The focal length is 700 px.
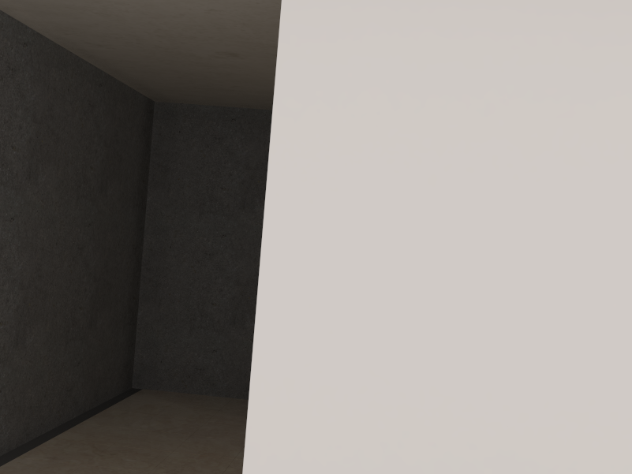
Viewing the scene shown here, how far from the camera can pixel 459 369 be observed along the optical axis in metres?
2.10

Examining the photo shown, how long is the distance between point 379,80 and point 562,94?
55cm

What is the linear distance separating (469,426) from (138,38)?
3.07 m

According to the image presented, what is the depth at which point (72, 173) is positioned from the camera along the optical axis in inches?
189

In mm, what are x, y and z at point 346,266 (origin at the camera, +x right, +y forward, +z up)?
(95, 2150, -90)

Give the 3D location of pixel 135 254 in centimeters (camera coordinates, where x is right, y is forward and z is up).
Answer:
(-153, 600, -15)

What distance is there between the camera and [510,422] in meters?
2.08

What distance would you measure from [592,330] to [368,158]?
33.6 inches

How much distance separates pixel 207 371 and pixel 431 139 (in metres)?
4.40

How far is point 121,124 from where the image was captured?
5507mm

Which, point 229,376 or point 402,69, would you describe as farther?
point 229,376

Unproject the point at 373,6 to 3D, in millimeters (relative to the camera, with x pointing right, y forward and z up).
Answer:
(177, 2152, 703)

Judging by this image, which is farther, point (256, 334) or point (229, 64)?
point (229, 64)

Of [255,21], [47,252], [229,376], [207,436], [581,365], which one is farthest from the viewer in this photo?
[229,376]

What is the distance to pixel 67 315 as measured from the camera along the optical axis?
4.86 meters

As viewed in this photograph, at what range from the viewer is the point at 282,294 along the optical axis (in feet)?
7.13

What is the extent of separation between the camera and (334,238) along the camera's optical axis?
216 centimetres

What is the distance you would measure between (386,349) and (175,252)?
13.9 ft

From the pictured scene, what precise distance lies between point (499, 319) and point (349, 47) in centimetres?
95

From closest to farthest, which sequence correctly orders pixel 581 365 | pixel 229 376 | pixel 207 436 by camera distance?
pixel 581 365 < pixel 207 436 < pixel 229 376

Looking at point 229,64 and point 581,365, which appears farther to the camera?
point 229,64

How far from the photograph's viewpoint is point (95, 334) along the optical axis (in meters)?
5.32

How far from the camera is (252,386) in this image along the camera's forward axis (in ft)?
7.15
